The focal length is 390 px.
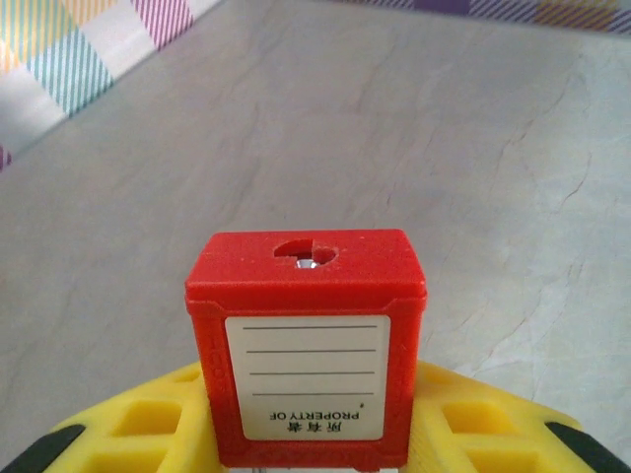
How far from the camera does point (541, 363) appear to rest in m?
0.243

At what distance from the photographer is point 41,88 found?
0.500 metres

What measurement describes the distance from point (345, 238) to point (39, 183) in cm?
50.8

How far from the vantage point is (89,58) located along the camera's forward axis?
532mm

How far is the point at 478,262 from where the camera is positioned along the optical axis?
291 mm

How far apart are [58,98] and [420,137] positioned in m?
0.478

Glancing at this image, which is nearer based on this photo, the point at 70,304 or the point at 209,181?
the point at 70,304

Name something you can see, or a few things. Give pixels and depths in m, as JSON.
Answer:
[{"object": "keyhole", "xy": [306, 253], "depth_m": 0.074}, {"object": "pale marbled tabletop", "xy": [444, 148], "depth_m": 0.366}, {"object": "small red square plastic padlock", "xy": [308, 345], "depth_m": 0.064}]

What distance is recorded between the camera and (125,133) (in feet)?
1.583

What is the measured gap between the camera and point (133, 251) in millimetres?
364

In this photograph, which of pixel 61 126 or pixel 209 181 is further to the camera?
pixel 61 126

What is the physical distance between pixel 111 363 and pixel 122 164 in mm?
244

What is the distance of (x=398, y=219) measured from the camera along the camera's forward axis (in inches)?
12.94

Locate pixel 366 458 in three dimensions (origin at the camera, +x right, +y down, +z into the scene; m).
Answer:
(0.011, 0.043, 0.074)

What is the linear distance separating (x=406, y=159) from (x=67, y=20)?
18.64 inches

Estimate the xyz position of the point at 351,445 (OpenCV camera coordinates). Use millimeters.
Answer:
(8, 39, 73)

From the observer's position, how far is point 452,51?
1.488 feet

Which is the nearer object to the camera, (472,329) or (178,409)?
(178,409)
